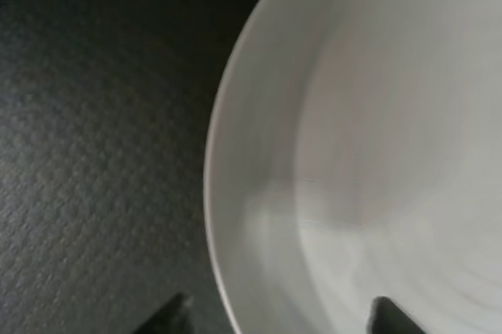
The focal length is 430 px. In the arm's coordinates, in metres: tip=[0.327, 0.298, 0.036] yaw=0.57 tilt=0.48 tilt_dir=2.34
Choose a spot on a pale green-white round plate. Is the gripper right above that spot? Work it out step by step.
Pale green-white round plate: pixel (475, 163)
Where the gripper would land: (286, 278)
Error right in the image ≈ 0.056 m
Error up in the image ≈ 0.036 m
Image right, in the arm's axes = (cos(yaw), sin(yaw)) = (cos(0.57), sin(0.57)) = (0.842, 0.540)
Image up, in the arm's axes = (-sin(yaw), cos(yaw)) = (-0.540, 0.842)
Move = error right × image right + error up × image up = 0.056 × (0.842, 0.540) + 0.036 × (-0.540, 0.842) = (0.028, 0.061) m
New position = tip + move = (0.327, 0.298) + (0.028, 0.061) = (0.355, 0.359) m
Length of the move = √(0.028² + 0.061²) = 0.067 m
Lined up (within 0.02 m)? 0.067 ≥ 0.02, so no
